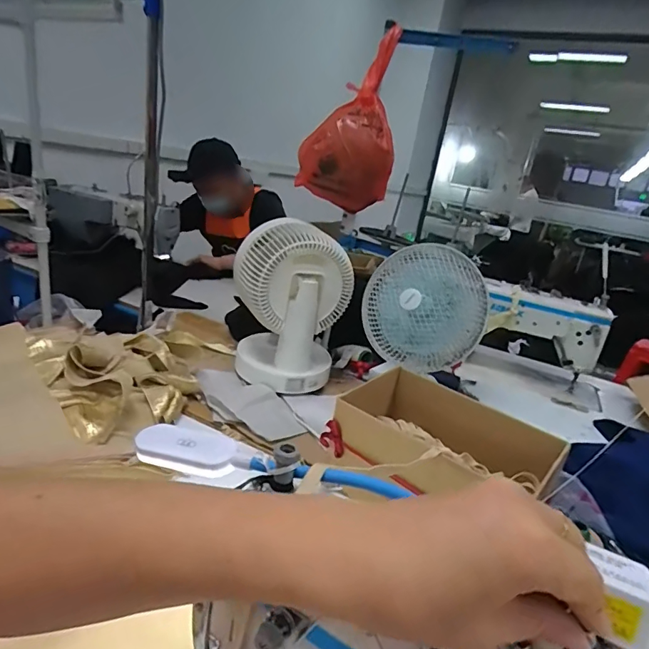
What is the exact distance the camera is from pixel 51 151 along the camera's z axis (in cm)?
199.7

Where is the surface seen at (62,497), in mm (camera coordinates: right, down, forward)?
(-115, 76, 203)

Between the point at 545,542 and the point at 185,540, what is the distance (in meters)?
0.145

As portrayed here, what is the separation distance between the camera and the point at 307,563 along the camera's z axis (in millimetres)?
183

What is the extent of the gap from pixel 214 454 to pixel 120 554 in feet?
0.433

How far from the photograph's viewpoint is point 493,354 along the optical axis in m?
1.366

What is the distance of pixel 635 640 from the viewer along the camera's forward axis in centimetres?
23.5

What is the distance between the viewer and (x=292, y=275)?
859 millimetres

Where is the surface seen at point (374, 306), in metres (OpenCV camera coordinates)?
(0.090, -0.033, 0.832)

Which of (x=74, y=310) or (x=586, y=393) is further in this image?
(x=586, y=393)

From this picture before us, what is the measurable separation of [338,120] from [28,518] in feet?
2.710

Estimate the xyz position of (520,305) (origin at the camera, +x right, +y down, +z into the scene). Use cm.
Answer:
(48.1, -4.6, 113.8)

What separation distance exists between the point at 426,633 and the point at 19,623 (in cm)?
17.9

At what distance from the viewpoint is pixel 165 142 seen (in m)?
2.176

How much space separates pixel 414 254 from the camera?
799 millimetres

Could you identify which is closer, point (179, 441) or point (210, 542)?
point (210, 542)

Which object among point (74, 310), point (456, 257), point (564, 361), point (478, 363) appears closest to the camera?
point (456, 257)

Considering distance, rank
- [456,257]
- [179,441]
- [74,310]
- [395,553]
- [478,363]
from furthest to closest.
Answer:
[478,363] → [74,310] → [456,257] → [179,441] → [395,553]

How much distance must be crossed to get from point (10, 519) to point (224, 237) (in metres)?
1.894

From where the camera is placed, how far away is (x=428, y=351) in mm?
773

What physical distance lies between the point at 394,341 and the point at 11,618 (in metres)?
0.643

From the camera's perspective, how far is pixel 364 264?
1.047 m
